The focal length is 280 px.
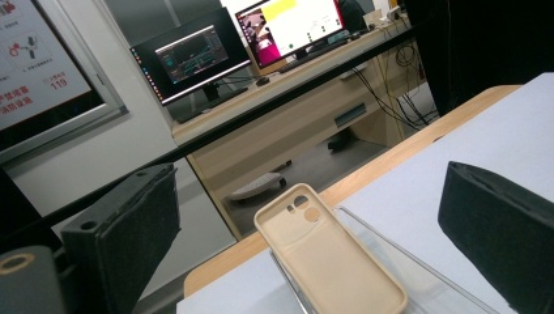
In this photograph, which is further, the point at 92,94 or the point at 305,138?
the point at 305,138

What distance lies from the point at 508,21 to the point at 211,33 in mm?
1497

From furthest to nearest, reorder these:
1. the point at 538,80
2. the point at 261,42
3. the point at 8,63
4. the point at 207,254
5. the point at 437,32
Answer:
the point at 261,42 > the point at 207,254 > the point at 437,32 > the point at 8,63 > the point at 538,80

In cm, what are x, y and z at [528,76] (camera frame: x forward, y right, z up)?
(129.9, 115.7, 37.0)

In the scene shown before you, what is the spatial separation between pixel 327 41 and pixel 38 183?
5.675ft

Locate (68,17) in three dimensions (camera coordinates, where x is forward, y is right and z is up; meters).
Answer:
(1.110, -0.827, 0.548)

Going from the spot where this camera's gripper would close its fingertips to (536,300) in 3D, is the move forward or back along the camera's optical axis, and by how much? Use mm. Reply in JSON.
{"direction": "back", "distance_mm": 49}

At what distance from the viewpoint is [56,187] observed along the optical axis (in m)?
1.235

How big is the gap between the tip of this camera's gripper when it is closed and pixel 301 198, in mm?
240

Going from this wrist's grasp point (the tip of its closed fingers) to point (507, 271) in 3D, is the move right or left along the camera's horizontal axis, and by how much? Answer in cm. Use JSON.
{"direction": "right", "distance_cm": 4.8}

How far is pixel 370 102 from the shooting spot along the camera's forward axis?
1.677 metres

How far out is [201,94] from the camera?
6.644 feet

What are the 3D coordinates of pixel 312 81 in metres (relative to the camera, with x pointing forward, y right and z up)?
(1.182, 0.145, 0.312)

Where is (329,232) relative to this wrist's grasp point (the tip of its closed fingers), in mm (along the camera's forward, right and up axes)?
(206, 49, -78)

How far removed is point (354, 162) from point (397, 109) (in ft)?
1.432

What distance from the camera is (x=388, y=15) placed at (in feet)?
5.512

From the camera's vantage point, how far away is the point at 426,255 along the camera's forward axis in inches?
12.41

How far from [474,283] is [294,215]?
189 millimetres

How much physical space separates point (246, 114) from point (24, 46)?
886 mm

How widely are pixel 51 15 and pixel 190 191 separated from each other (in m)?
0.905

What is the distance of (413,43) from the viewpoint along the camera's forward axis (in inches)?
65.48

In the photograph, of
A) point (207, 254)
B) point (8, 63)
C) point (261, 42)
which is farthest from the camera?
point (261, 42)

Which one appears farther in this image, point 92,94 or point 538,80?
point 92,94

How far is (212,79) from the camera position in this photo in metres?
1.739

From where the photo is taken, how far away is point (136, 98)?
1251 millimetres

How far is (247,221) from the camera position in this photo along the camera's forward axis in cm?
182.6

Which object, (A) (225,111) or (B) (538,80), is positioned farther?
(A) (225,111)
